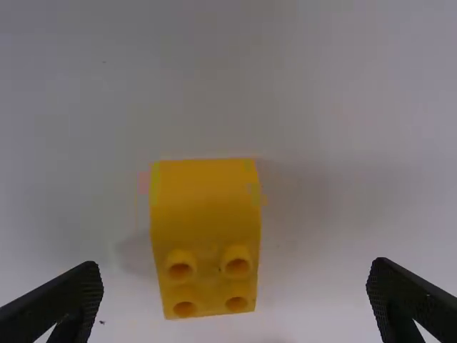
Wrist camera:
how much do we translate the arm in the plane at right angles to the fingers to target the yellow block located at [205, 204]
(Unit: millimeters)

left 8 millimeters, up 33 millimeters

